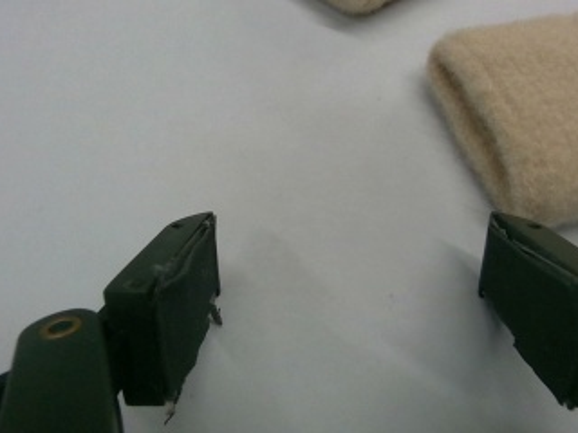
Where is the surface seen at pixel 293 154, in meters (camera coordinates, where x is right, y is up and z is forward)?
(0.002, 0.020, 0.129)

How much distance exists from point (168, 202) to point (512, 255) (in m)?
0.095

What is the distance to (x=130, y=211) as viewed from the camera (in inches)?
4.81

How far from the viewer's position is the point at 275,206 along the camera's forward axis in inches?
4.71

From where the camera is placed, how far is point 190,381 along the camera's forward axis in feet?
0.321

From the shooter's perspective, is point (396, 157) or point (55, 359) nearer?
point (55, 359)

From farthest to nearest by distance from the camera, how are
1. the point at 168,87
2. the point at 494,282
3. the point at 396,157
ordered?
1. the point at 168,87
2. the point at 396,157
3. the point at 494,282

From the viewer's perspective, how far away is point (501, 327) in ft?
0.322

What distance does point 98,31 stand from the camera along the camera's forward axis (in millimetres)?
166

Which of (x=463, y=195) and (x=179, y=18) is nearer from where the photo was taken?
(x=463, y=195)

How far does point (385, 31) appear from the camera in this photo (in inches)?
6.15

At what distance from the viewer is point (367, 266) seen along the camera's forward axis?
10.8 cm

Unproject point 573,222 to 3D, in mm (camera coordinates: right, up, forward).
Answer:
(81, -2, 105)

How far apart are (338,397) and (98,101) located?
128 mm

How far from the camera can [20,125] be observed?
0.143 m

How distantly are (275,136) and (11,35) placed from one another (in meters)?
0.124

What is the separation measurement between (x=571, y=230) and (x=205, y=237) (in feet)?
0.346
